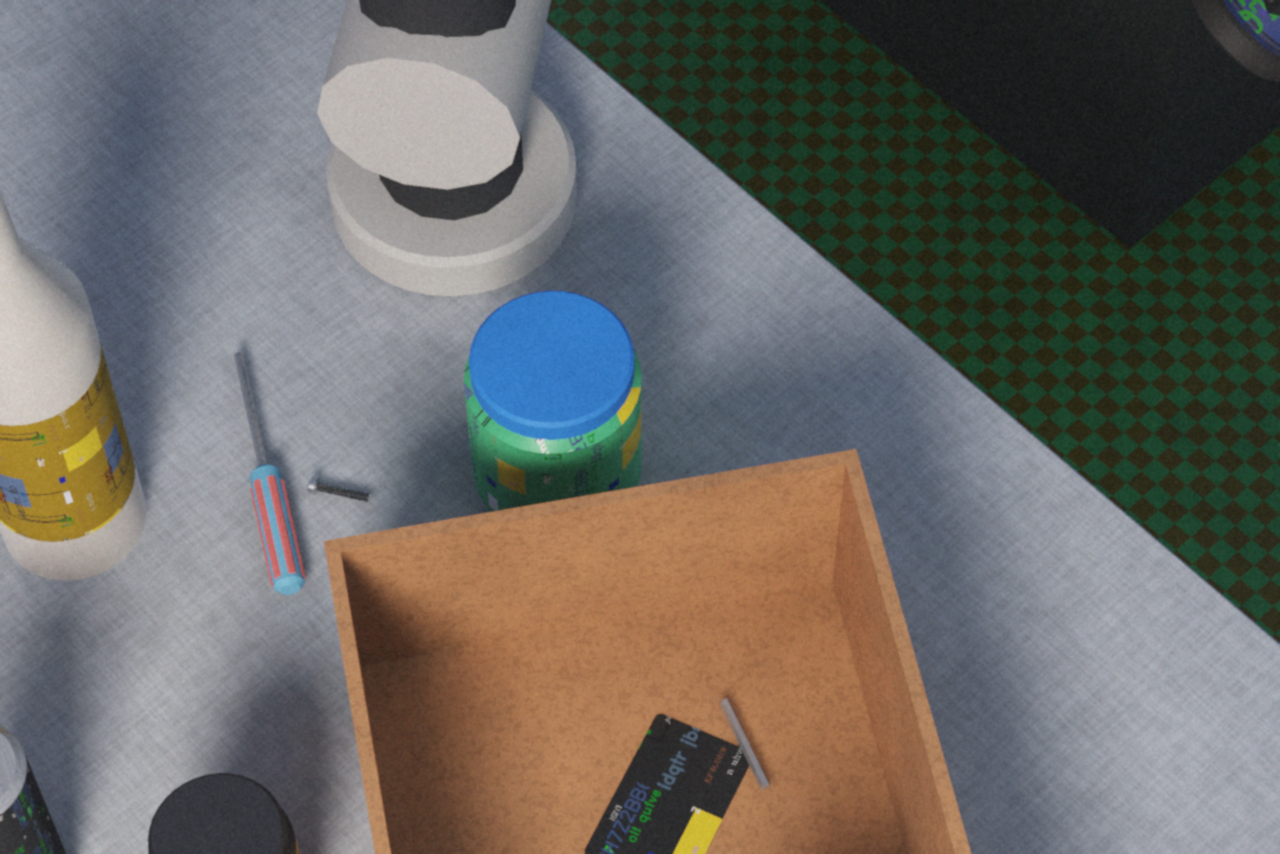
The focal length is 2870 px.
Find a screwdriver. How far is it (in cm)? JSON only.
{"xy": [271, 506], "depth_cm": 149.3}
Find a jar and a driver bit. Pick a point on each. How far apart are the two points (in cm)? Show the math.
Jar: pixel (552, 402), depth ≈ 141.8 cm
Driver bit: pixel (744, 744), depth ≈ 142.9 cm
Difference across the image ≈ 19.5 cm
Depth difference = 142.9 − 141.8 = 1.1 cm
Distance = √(difference across the image² + depth difference²) = √(19.5² + 1.1²) = 19.5 cm
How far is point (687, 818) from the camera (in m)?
1.412
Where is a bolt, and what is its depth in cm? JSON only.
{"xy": [336, 490], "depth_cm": 151.1}
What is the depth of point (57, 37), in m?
1.685
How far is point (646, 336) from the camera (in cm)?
157.1
